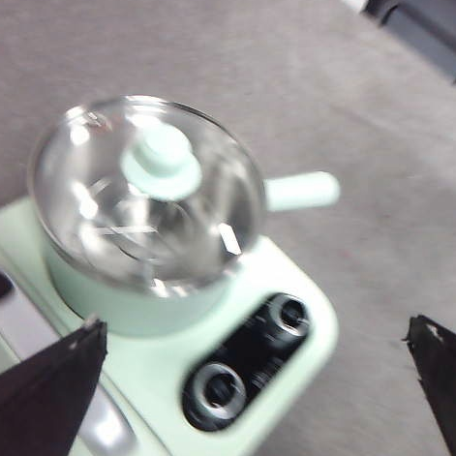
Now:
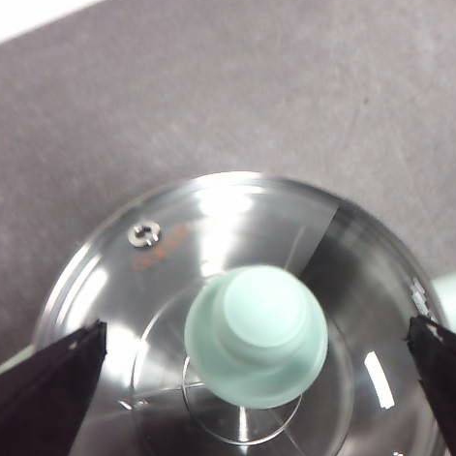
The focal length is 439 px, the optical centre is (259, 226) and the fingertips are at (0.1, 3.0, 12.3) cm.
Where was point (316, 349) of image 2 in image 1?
[192, 172]
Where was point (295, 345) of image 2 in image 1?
[181, 161]
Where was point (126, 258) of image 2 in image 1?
[85, 129]
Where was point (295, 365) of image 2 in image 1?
[181, 174]
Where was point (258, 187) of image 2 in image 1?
[164, 107]
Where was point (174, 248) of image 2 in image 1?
[113, 130]
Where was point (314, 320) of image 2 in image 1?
[191, 155]
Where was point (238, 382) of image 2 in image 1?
[149, 182]
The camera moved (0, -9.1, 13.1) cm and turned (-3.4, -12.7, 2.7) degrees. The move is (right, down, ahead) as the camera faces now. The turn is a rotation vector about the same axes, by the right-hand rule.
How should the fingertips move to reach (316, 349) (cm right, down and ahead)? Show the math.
Same point in image 1: (192, 172)
Lens distortion: small
Without the rotation = (192, 172) rotated by (3.4, 12.7, -2.7) degrees = (287, 147)
Parallax in y = 147 - 349 = -202 px
Pixels from centre = 147 - 226 = -79 px
Depth = (focal length · move down - pixels from centre · move ahead) / parallax = (439 · (-9.1) - (-79) · 13.1) / (-202) = (-3994.9 - (-1034.9)) / (-202) = -2960 / (-202) = 14.7 cm
Right of the camera = (x - centre x) · depth / focal length = (316 - 259) · 14.7 / 439 = 1.9 cm
Down from the camera = (y - centre y) · depth / focal length = (349 - 226) · 14.7 / 439 = 4.1 cm
Offset = (right, down, depth) - fingertips = (1.9, 4.1, 14.7) - (0.1, 3.0, 12.3) = (1.8, 1.1, 2.4) cm
If I closed now, would that point be between the fingertips? no
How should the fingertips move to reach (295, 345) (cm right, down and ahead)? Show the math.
Same point in image 1: (181, 161)
Lens distortion: small
Without the rotation = (181, 161) rotated by (3.4, 12.7, -2.7) degrees = (275, 137)
Parallax in y = 137 - 345 = -208 px
Pixels from centre = 137 - 226 = -89 px
Depth = (focal length · move down - pixels from centre · move ahead) / parallax = (439 · (-9.1) - (-89) · 13.1) / (-208) = (-3994.9 - (-1165.9)) / (-208) = -2829 / (-208) = 13.6 cm
Right of the camera = (x - centre x) · depth / focal length = (295 - 259) · 13.6 / 439 = 1.1 cm
Down from the camera = (y - centre y) · depth / focal length = (345 - 226) · 13.6 / 439 = 3.7 cm
Offset = (right, down, depth) - fingertips = (1.1, 3.7, 13.6) - (0.1, 3.0, 12.3) = (1.0, 0.7, 1.3) cm
If I closed now, would that point be between the fingertips? maybe
